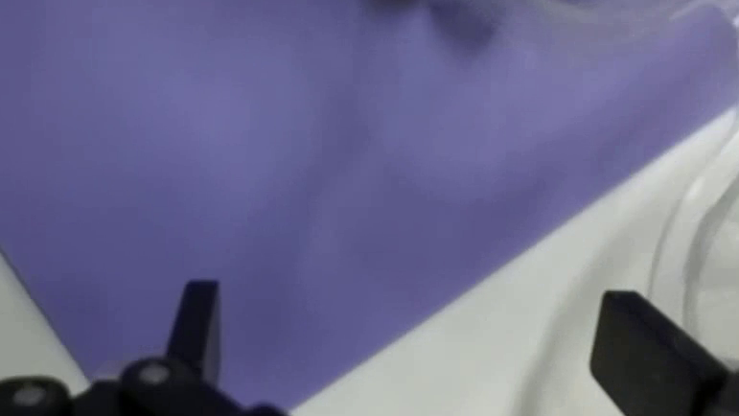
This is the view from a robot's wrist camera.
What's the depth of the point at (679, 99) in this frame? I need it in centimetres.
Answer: 22.7 cm.
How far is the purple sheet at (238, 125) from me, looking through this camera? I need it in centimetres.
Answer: 17.2 cm.
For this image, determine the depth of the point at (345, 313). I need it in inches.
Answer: 7.4 in.
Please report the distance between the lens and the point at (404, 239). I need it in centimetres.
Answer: 19.3 cm.
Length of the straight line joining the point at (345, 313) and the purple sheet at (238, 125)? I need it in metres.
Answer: 0.057 m.
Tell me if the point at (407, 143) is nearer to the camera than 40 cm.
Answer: Yes.
